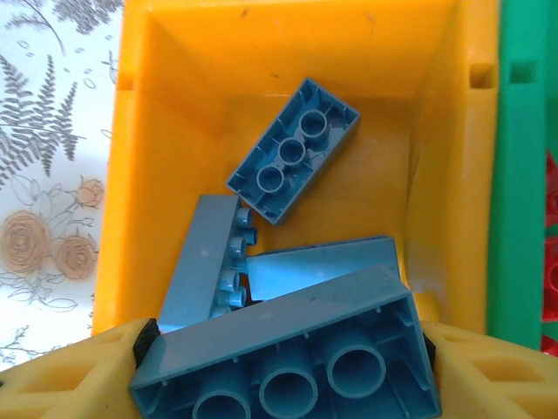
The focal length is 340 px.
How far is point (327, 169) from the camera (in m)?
0.173
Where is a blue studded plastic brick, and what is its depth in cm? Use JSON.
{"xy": [315, 122], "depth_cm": 16.0}
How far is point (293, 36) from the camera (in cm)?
12.6
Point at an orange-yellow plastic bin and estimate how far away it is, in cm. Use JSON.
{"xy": [212, 69], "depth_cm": 15.5}
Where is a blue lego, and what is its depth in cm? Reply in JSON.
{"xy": [204, 291], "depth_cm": 13.1}
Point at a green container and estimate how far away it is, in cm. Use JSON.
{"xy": [527, 113], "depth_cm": 9.1}
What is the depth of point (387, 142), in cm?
17.1
